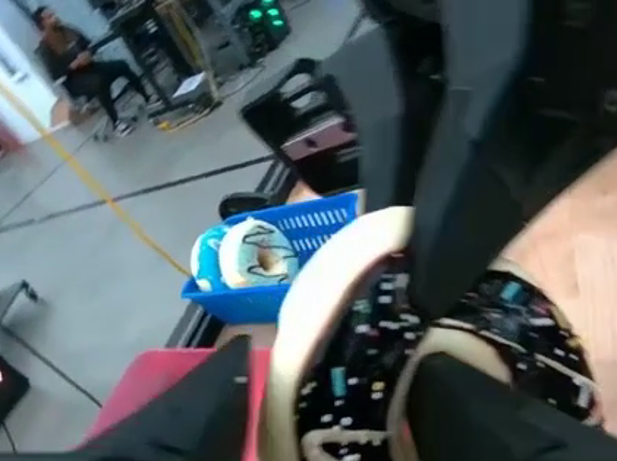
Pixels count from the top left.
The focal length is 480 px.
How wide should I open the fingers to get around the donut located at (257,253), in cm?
6.6
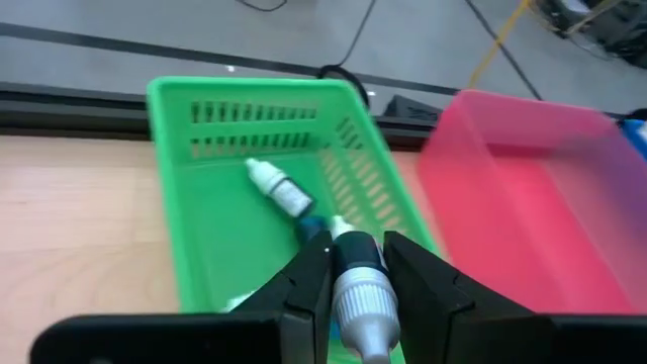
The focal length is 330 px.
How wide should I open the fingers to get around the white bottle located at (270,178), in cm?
1.6
